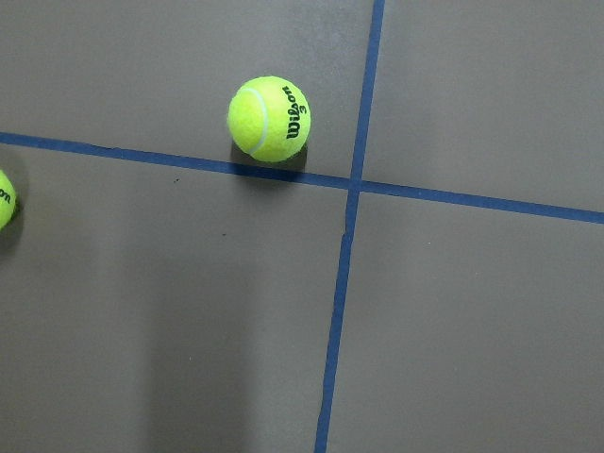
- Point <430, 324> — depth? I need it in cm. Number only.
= 38.4
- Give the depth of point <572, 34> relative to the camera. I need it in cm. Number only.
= 39.9
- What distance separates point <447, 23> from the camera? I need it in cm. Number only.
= 39.9
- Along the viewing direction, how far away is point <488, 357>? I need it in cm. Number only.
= 38.3
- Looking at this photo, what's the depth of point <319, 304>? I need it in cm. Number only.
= 38.5
